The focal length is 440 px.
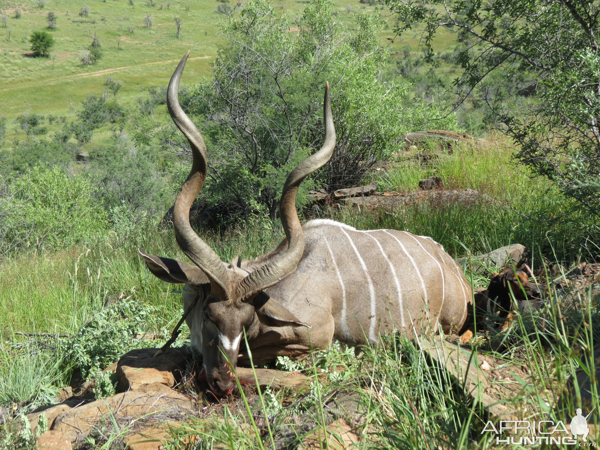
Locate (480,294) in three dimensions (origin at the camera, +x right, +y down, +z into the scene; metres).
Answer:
(1.68, 0.65, 4.07)

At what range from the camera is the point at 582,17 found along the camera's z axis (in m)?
5.04

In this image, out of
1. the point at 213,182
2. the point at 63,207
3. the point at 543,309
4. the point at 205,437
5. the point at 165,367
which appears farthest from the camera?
the point at 63,207

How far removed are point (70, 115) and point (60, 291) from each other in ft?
158

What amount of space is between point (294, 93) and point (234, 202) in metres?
2.35

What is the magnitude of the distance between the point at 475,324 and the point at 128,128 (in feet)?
133

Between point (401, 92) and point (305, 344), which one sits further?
point (401, 92)

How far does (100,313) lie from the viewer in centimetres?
413

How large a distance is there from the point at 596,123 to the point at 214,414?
4.56 m

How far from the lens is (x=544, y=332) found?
2949 mm

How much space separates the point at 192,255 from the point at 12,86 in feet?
217

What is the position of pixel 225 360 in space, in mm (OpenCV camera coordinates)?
(-503, 917, 2969)

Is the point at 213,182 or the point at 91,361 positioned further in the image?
the point at 213,182

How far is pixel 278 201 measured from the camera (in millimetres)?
8297

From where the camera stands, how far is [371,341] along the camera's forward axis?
366 cm

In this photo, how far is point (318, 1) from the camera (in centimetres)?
1223

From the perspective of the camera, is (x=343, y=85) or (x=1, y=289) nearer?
(x=1, y=289)

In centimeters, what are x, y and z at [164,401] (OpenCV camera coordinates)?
(-87, 113, 281)

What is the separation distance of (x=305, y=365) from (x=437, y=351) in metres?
1.38

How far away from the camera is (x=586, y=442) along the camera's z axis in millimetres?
1603

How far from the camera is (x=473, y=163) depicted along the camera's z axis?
8.89 metres

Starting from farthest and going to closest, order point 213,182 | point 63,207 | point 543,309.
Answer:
point 63,207
point 213,182
point 543,309

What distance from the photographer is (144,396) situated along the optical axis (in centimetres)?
281
